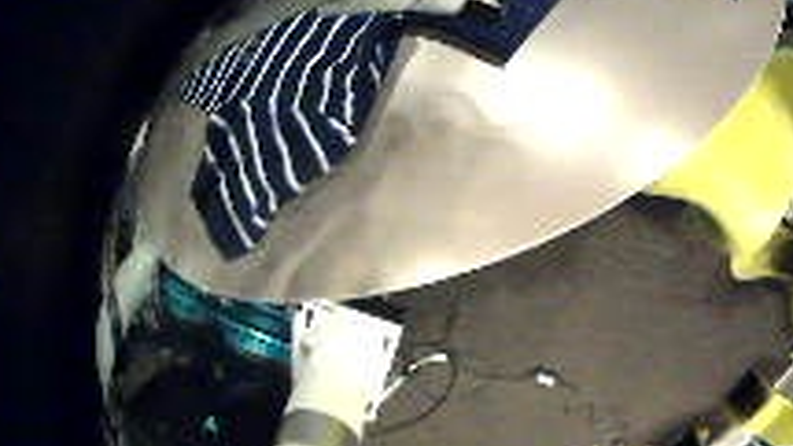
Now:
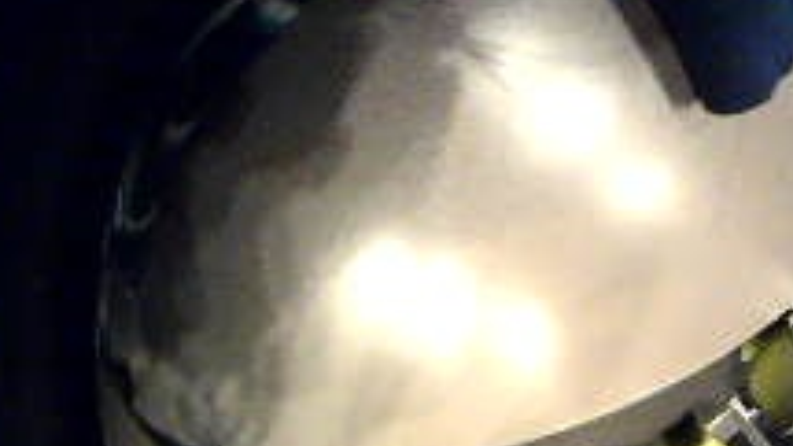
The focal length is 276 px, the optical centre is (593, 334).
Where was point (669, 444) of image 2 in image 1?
[735, 408]
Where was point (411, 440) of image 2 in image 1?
[418, 255]
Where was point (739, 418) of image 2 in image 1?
out of view
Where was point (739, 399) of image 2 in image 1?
out of view
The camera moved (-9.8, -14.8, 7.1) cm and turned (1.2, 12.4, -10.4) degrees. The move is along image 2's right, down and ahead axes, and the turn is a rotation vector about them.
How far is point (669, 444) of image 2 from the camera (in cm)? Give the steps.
In image 1: (735, 408)
Lens distortion: too large to triangulate
Estimated depth ≈ 258.3 cm
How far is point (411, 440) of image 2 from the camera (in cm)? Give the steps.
In image 1: (418, 255)
Lens distortion: too large to triangulate
Estimated depth ≈ 11.0 cm
